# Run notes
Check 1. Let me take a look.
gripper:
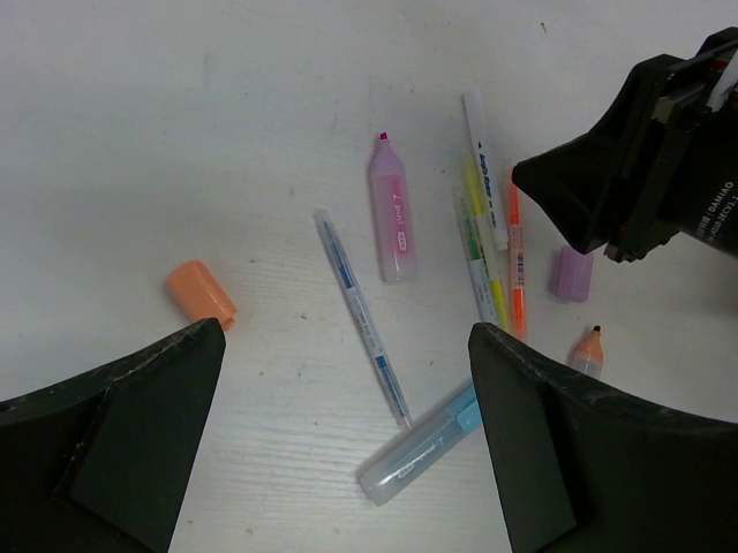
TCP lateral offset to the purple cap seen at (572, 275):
right by 16.4 centimeters
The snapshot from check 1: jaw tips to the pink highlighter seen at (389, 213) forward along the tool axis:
14.3 centimeters
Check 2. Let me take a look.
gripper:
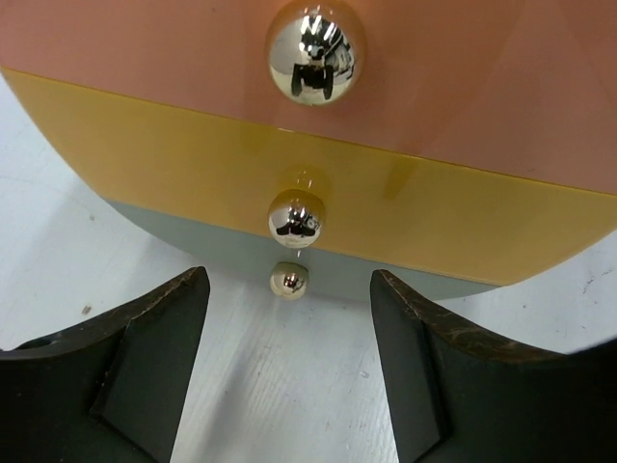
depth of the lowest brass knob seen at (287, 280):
21.2 centimeters
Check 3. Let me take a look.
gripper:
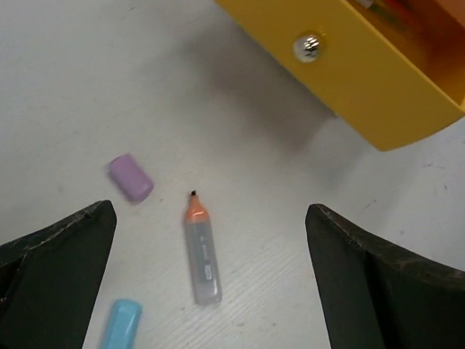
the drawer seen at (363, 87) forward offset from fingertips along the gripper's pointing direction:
13.3 centimeters
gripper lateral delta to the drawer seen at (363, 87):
right by 11.0 centimeters
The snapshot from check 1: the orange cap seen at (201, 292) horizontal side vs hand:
left
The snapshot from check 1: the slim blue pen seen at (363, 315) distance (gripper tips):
14.9 centimeters
